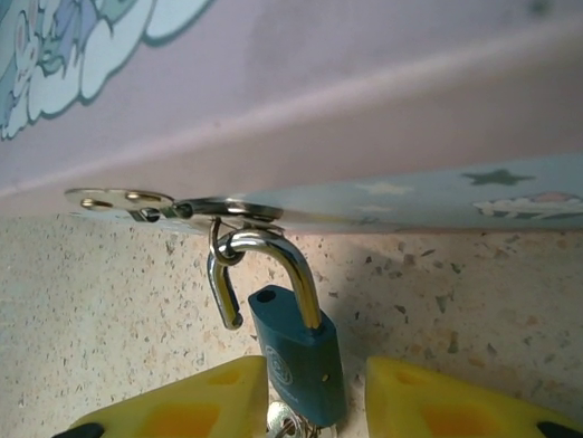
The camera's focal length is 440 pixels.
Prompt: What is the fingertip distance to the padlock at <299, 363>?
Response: 0.5 cm.

